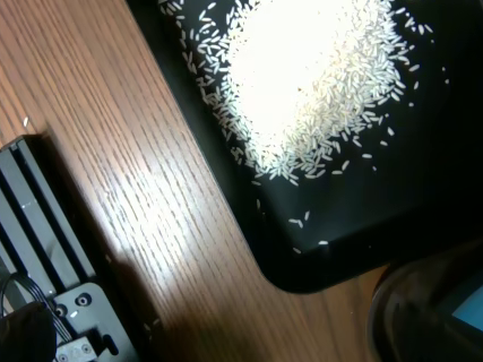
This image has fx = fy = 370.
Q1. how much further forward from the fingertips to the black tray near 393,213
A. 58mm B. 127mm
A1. B

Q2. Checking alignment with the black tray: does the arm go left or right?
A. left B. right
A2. B

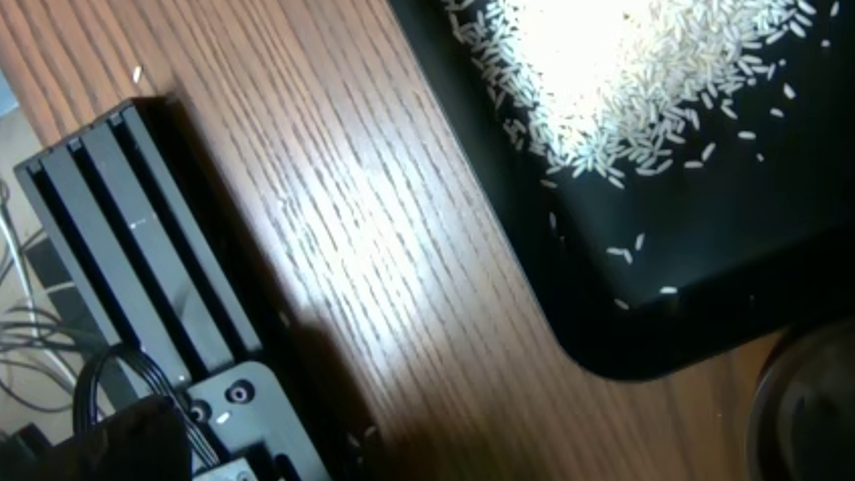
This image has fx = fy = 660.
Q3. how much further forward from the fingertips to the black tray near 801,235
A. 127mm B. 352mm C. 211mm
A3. A

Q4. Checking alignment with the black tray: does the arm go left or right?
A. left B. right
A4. B

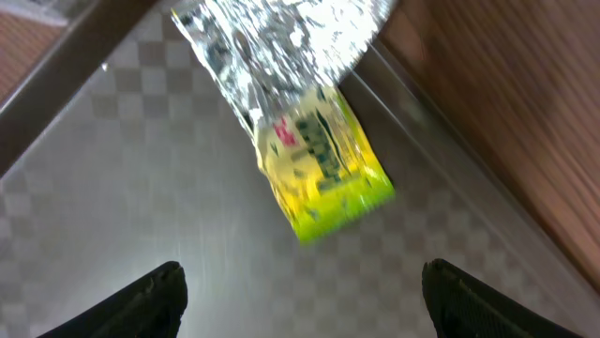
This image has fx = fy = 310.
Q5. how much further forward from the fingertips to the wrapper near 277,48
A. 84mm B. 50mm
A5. A

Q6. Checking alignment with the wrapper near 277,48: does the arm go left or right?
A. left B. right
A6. A

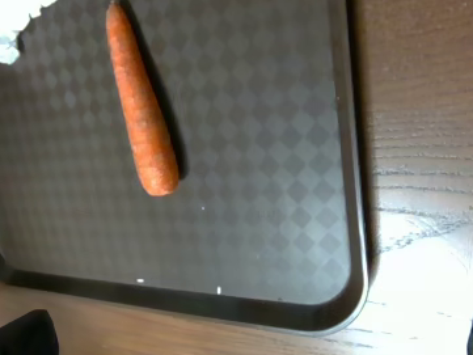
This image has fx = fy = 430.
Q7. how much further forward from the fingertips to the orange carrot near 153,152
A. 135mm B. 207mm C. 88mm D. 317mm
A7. B

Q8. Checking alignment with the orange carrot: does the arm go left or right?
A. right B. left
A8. B

